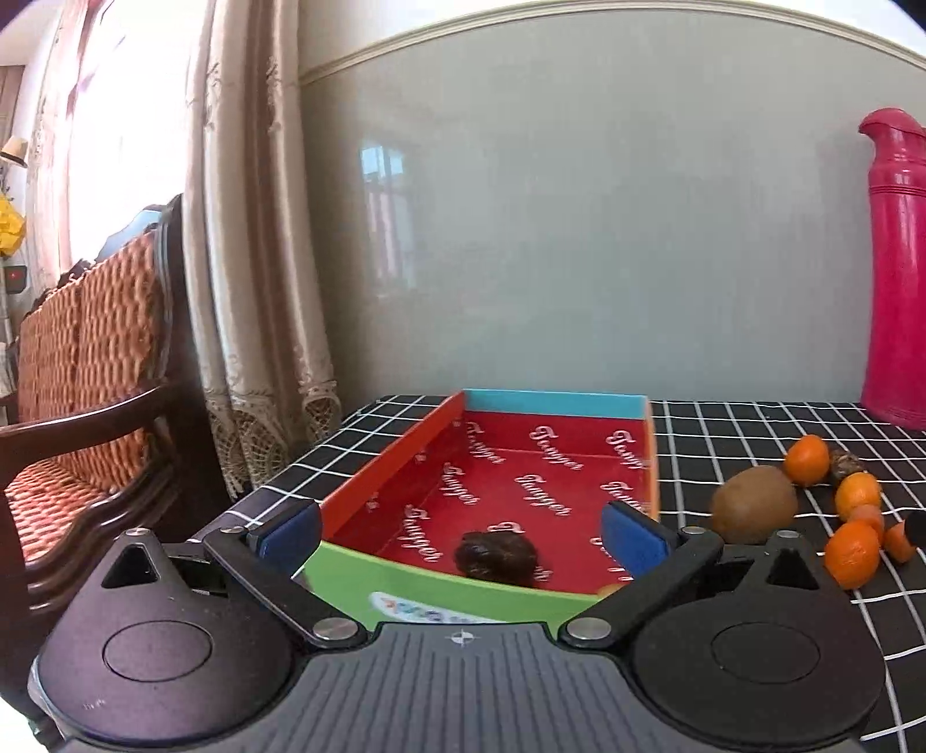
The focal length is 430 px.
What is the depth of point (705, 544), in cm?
8.3
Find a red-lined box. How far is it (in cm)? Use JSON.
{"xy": [521, 479], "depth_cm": 35.1}
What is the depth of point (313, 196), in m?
0.620
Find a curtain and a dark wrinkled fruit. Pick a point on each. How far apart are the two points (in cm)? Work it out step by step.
Curtain: pixel (261, 289), depth ≈ 57.1 cm
Dark wrinkled fruit: pixel (498, 557), depth ≈ 21.1 cm
Gap in the image plane ≈ 39.5 cm
Depth gap = 57.1 − 21.1 = 36.0 cm
Straight-line distance = √(gap in the image plane² + depth gap²) = √(39.5² + 36.0²) = 53.4 cm
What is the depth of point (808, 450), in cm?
26.2
